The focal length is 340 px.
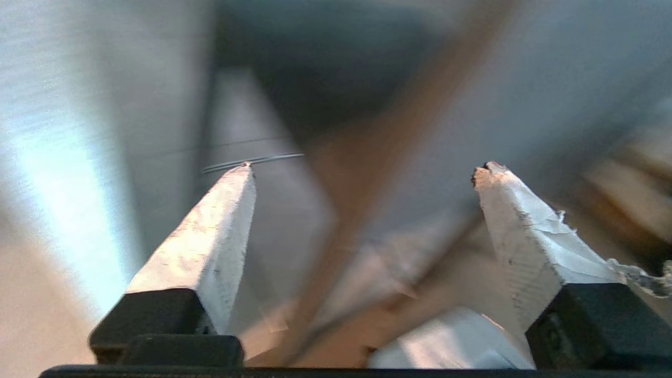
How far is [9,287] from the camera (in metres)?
0.653

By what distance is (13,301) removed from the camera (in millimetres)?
640

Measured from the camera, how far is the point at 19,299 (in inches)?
25.40
